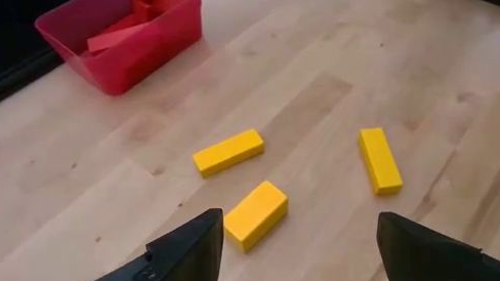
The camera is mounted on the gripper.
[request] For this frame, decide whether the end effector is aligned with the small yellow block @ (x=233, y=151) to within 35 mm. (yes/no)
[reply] no
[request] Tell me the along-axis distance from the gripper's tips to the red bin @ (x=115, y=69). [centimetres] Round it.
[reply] about 32 cm
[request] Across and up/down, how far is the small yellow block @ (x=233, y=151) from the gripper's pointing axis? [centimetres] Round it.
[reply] 5 cm to the left, 5 cm down
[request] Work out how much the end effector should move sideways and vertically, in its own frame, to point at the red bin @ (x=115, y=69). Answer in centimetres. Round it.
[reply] 20 cm to the left, 4 cm up
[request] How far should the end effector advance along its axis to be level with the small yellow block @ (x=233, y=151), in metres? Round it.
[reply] about 0.25 m
